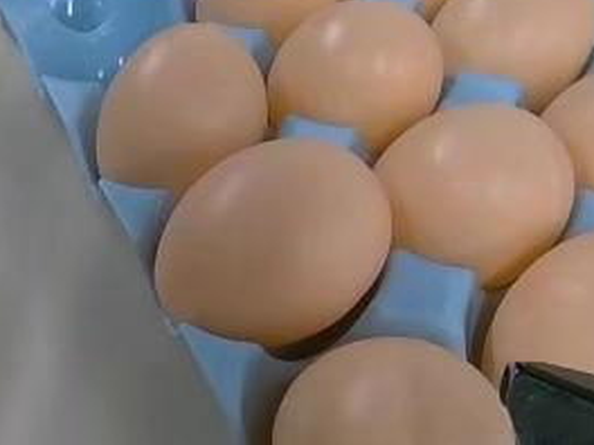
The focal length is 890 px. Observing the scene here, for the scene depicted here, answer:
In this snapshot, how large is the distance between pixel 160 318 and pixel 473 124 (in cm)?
8.5

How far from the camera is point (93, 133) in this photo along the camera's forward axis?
0.227 m

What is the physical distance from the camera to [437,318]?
18.0cm

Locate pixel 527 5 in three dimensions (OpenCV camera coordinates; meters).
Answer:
(0.059, -0.056, 0.251)

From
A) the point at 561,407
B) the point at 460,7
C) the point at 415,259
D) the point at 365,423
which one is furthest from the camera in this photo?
the point at 460,7

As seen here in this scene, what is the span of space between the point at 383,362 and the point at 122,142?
9.1 centimetres

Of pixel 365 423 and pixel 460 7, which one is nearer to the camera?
pixel 365 423

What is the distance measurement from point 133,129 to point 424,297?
0.081m

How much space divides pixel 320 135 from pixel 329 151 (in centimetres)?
2.7

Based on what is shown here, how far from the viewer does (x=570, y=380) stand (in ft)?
0.315

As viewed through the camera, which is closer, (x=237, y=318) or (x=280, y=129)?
(x=237, y=318)

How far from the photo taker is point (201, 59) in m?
0.218

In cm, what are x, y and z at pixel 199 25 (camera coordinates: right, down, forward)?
(-2.5, -4.9, 22.7)

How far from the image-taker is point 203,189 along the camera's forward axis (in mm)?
190

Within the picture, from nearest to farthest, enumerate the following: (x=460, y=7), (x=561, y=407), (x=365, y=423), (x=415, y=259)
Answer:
(x=561, y=407)
(x=365, y=423)
(x=415, y=259)
(x=460, y=7)

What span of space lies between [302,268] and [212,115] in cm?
5.3

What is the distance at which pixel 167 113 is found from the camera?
213 mm

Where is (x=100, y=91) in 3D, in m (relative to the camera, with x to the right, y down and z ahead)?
(-0.052, -0.035, 0.233)

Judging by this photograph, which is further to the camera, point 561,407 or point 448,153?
point 448,153

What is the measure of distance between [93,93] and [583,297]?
0.129 meters

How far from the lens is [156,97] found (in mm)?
215

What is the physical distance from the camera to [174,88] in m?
0.215

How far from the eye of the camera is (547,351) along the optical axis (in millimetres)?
171
